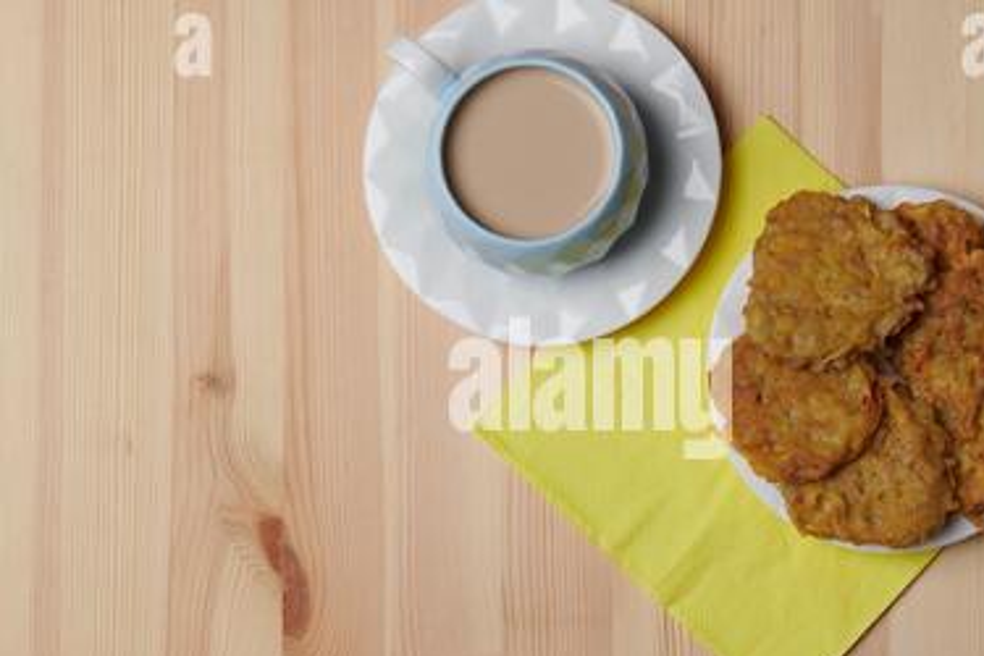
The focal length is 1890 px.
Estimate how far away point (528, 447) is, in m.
0.76
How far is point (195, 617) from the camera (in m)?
0.78
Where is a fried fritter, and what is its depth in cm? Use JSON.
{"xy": [833, 279], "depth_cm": 71.8}
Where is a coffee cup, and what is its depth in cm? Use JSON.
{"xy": [531, 158], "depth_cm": 71.0}
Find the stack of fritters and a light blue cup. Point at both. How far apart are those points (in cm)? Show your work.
Stack of fritters: at (890, 368), depth: about 72.8 cm
Light blue cup: at (594, 221), depth: about 69.5 cm
Difference across the image: about 12.6 cm
Depth difference = 72.8 - 69.5 = 3.3 cm
Distance = sqrt(difference across the image^2 + depth difference^2) = sqrt(12.6^2 + 3.3^2) = 13.0 cm
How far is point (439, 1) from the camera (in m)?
0.77
